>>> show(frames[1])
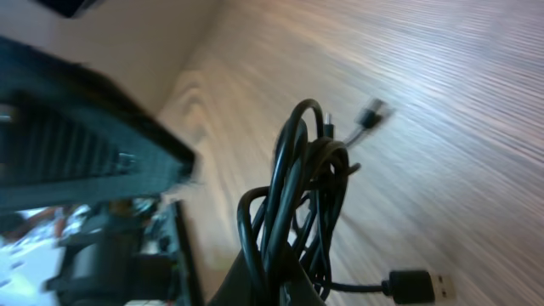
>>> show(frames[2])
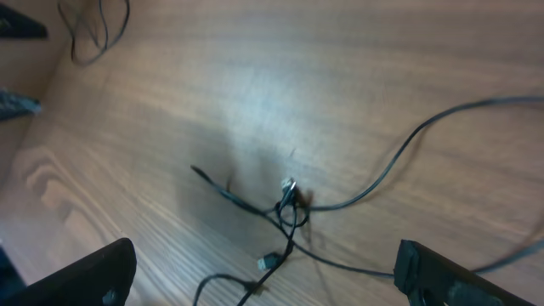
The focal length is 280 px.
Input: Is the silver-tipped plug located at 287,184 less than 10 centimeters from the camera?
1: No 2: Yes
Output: 1
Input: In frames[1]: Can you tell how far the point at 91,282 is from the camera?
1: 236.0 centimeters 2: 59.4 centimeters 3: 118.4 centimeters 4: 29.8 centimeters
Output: 4
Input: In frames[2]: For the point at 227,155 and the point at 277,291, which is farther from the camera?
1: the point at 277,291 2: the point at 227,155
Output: 2
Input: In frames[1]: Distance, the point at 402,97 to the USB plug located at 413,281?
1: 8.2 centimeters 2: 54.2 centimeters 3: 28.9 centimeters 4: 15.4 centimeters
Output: 4
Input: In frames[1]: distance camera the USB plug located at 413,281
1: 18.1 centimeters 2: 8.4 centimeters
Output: 1
